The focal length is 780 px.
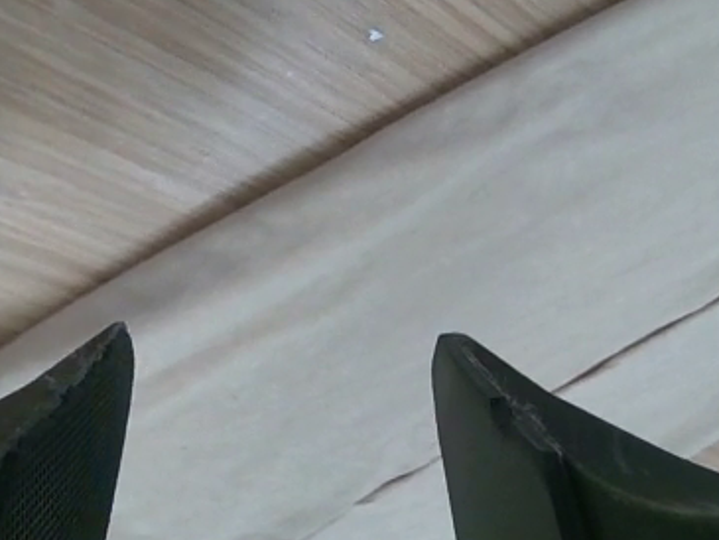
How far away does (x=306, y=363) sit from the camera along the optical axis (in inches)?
9.66

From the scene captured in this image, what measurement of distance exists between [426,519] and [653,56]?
19.7cm

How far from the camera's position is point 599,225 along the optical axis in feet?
0.852

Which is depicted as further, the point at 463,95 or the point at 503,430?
the point at 463,95

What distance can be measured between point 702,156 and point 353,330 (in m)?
0.128

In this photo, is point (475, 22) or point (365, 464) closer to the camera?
point (475, 22)

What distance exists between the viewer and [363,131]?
0.671 ft

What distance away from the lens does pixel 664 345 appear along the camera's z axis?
313 mm

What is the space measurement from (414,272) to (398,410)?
0.060 metres

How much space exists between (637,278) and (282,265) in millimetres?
137

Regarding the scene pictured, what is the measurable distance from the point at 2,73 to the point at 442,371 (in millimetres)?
112

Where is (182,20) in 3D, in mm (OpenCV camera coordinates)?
(-40, -56, 170)

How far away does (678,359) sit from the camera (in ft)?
1.058

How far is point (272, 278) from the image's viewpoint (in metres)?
0.221

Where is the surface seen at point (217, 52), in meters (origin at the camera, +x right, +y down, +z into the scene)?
(-0.033, -0.051, 0.177)

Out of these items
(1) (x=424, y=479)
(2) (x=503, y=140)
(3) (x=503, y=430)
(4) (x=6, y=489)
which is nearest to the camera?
(4) (x=6, y=489)

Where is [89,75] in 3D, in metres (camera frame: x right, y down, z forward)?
(-0.061, -0.044, 0.168)

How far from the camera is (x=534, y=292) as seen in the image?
0.875 feet

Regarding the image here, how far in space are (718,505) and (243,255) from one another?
0.161m

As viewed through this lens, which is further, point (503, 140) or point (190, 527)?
point (190, 527)

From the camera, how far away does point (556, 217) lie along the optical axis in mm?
250

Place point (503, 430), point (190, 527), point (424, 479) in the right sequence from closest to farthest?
point (503, 430) < point (190, 527) < point (424, 479)

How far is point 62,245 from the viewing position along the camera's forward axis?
0.622ft
